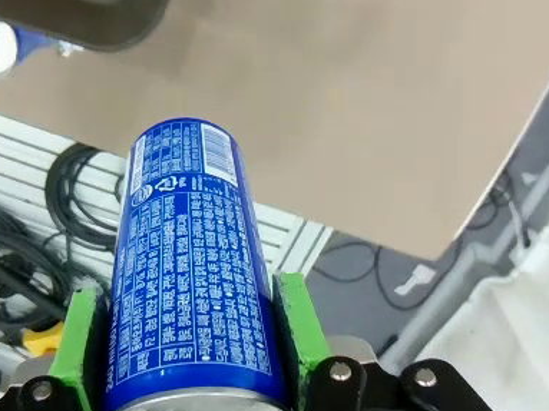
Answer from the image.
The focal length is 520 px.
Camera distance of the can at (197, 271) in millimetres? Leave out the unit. 133
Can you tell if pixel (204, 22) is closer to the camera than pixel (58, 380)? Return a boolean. false
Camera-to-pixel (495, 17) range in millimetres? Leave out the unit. 461
